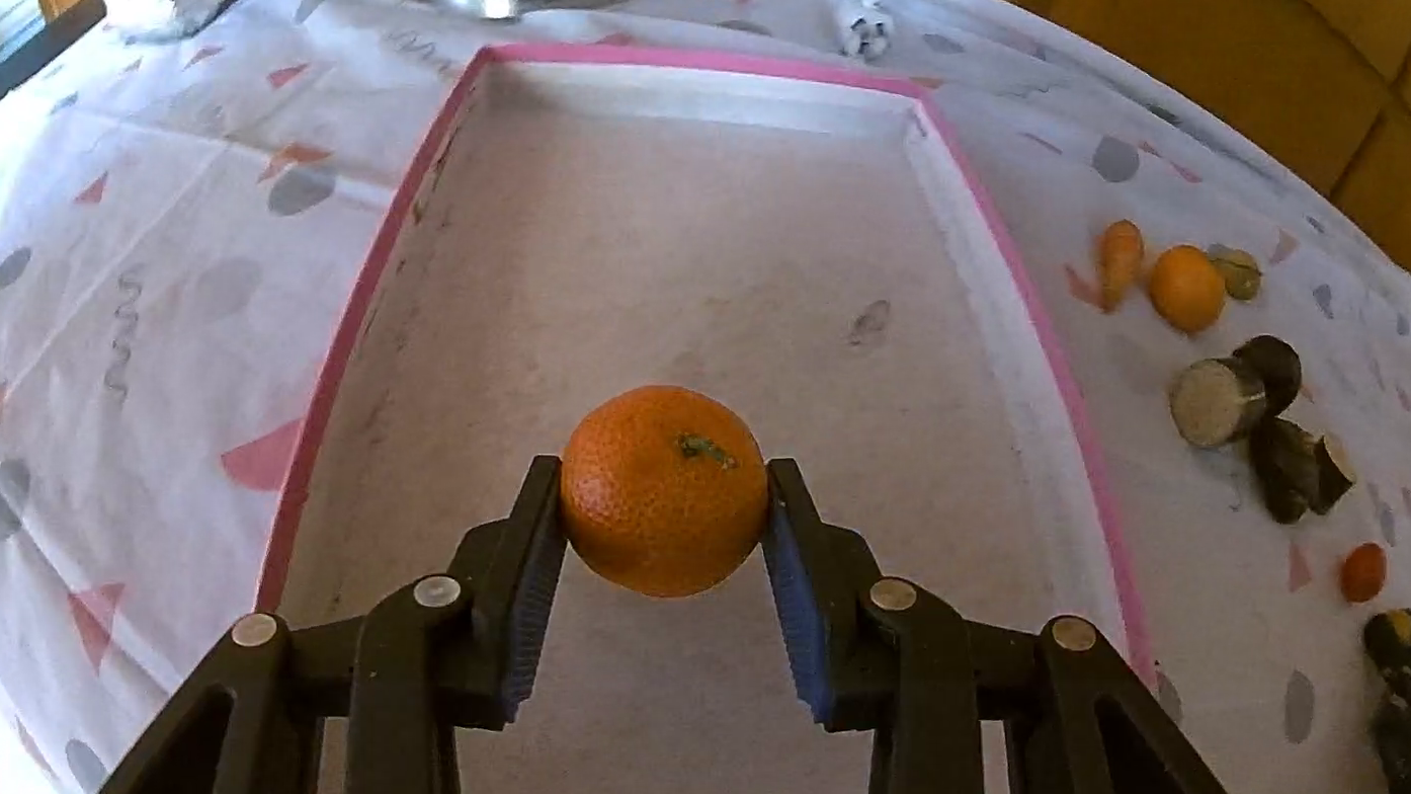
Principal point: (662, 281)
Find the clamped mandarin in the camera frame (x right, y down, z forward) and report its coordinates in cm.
0.0, 2.9, 9.4

